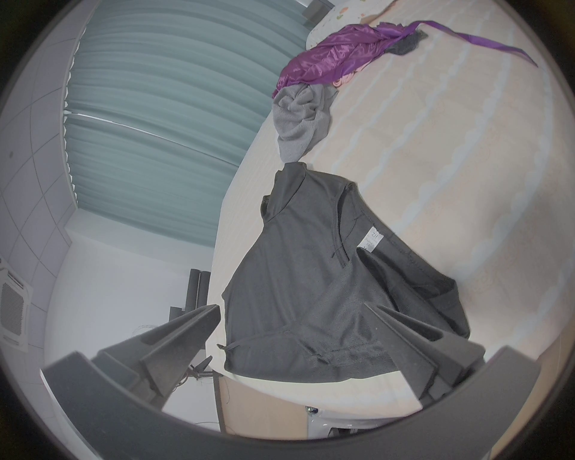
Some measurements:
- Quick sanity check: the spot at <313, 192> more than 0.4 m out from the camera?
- No
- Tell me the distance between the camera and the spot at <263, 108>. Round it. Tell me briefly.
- About 1.19 m from the camera.
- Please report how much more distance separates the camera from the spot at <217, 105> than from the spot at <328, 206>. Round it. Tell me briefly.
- It's 0.84 m farther away.
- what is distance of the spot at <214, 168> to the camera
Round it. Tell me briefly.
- Roughly 1.56 m.
